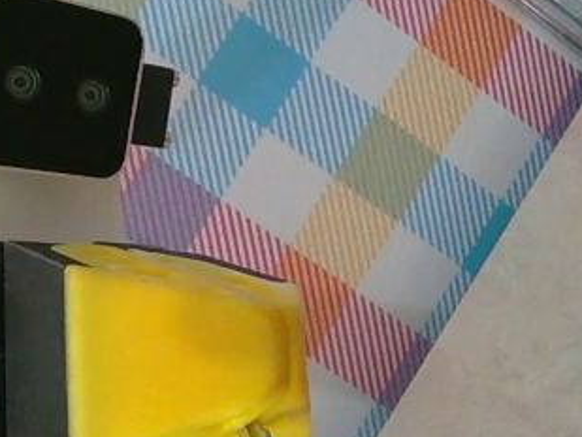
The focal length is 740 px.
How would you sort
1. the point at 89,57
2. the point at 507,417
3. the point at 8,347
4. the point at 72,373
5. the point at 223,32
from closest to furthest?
the point at 72,373, the point at 8,347, the point at 89,57, the point at 507,417, the point at 223,32

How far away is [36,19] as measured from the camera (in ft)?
0.56

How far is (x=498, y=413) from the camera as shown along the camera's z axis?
0.58 m

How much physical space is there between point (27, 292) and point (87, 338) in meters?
0.03

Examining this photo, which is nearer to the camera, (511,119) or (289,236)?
(289,236)

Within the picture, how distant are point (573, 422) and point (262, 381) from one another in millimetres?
447

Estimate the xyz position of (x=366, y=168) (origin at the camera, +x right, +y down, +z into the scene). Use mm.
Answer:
(80, -52, 821)

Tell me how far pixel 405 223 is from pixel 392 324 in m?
0.11

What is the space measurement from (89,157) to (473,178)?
714mm

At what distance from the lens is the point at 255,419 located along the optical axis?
0.387ft

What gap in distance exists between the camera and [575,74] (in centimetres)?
88.9

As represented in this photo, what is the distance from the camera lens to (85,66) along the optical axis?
0.587ft

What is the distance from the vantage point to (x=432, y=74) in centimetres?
84.5

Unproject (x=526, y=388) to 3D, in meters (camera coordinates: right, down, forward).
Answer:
(0.177, 0.130, 0.571)

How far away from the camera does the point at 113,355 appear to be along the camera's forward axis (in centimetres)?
11.7

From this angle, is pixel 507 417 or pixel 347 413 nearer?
pixel 507 417

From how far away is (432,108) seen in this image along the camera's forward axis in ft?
2.77

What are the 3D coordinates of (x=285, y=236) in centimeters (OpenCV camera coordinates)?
(-0.7, 2.0, 79.4)

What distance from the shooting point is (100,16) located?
179 mm

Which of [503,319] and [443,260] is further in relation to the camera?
[443,260]

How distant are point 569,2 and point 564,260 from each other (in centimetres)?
35.0

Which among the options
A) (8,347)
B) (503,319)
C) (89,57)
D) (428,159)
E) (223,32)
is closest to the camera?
(8,347)

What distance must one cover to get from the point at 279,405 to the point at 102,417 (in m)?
0.03
